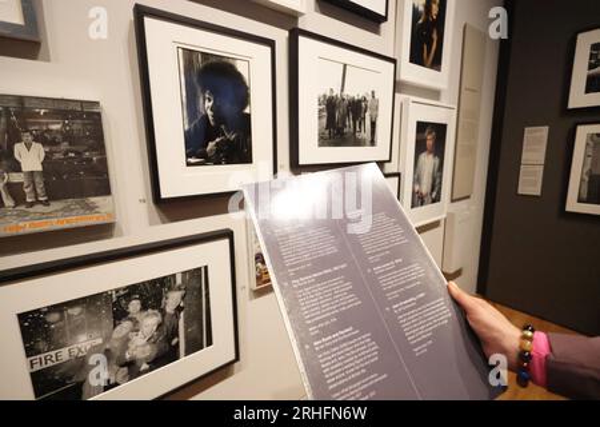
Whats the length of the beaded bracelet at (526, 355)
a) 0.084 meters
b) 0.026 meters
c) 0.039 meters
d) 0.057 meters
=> a
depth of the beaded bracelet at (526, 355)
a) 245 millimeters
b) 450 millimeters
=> b
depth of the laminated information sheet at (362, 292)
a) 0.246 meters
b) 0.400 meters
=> b
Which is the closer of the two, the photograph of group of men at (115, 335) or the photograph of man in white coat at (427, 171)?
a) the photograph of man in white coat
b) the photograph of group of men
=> b
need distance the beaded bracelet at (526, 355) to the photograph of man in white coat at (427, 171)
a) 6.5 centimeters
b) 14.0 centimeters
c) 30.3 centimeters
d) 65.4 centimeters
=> d
